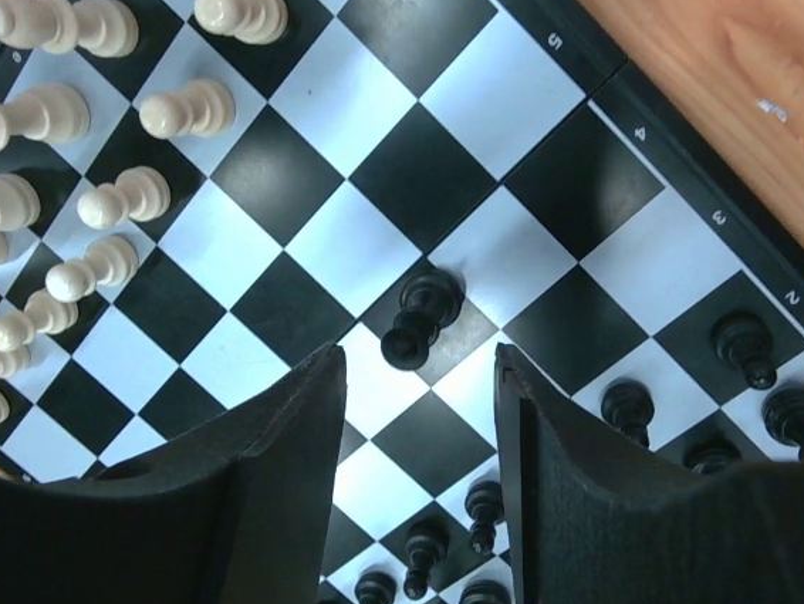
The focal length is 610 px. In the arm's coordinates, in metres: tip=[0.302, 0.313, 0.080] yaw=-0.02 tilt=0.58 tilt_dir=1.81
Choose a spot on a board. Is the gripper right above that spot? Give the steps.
Board: pixel (455, 138)
Where the gripper would land: (424, 346)
Offset right in the image ≈ 0.003 m
Offset up in the image ≈ 0.049 m
Image right, in the arm's axes = (cos(yaw), sin(yaw)) = (cos(-0.02), sin(-0.02)) = (1.000, -0.020)
Image up, in the arm's axes = (-sin(yaw), cos(yaw)) = (0.020, 1.000)
Move = offset right * image right + offset up * image up = 0.003 * (1.000, -0.020) + 0.049 * (0.020, 1.000) = (0.004, 0.049) m
New position = tip + move = (0.302, 0.313) + (0.004, 0.049) = (0.306, 0.362) m
Distance to move = sqrt(0.004^2 + 0.049^2) = 0.049 m
Lined up (within 0.02 m)? 0.049 >= 0.02, so no
